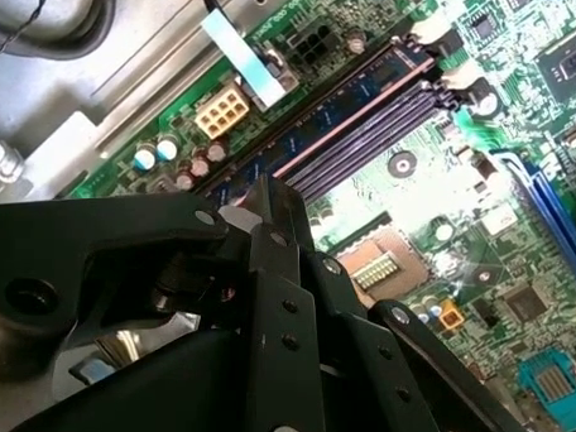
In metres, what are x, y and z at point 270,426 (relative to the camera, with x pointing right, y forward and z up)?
(-0.002, 0.064, -0.027)

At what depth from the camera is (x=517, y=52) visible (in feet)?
0.624

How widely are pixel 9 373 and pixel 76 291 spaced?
14mm

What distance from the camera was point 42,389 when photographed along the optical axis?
0.066 m

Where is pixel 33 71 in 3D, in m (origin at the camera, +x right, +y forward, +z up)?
(-0.101, 0.191, 0.057)

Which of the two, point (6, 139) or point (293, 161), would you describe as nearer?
point (293, 161)

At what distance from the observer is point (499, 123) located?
20.4cm

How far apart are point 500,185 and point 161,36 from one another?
15.2 centimetres

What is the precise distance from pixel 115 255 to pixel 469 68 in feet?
0.450

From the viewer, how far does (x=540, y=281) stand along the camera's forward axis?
24.7 centimetres

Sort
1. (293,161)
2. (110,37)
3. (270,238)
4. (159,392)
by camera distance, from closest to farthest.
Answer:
(159,392) < (270,238) < (293,161) < (110,37)

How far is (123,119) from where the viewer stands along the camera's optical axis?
19.9cm

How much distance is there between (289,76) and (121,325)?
113 mm

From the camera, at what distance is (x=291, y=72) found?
0.181 meters

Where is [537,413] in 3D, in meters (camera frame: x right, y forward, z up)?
(0.126, 0.260, -0.101)

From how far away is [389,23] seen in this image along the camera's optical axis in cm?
18.1

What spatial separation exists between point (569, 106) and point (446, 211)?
0.203ft

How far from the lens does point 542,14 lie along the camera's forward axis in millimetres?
184

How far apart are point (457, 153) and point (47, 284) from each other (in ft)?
0.582

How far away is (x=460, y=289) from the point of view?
0.807 feet

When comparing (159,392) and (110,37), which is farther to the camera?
(110,37)

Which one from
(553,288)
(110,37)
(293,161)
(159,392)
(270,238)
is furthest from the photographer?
(553,288)

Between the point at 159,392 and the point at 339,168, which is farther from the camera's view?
the point at 339,168
